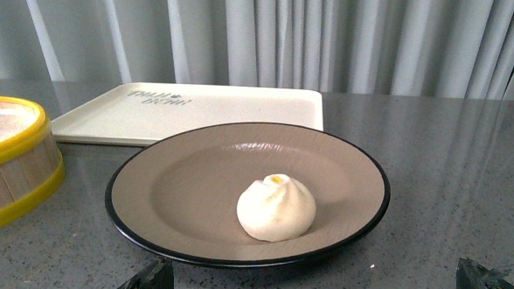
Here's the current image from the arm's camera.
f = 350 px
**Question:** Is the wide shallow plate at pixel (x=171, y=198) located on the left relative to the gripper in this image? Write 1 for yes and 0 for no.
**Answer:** 1

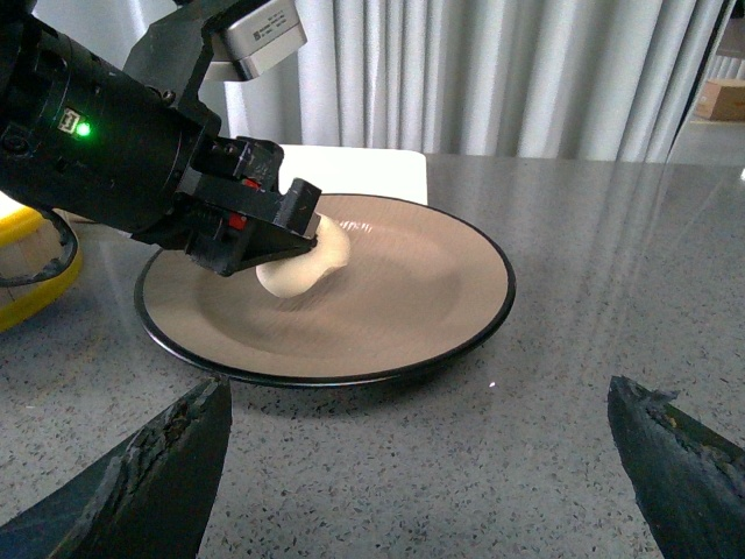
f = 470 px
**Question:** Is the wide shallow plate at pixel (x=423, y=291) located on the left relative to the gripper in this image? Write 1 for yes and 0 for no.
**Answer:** 0

